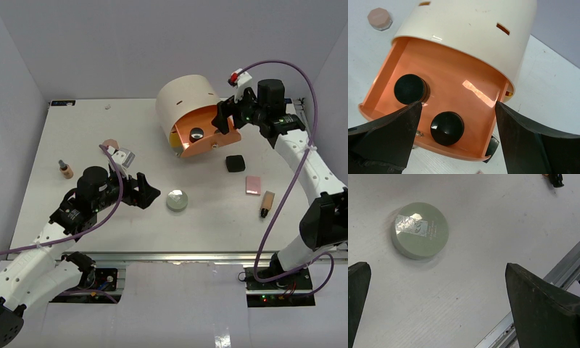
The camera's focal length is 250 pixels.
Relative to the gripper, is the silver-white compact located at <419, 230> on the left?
yes
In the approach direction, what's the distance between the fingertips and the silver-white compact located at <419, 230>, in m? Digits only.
0.140
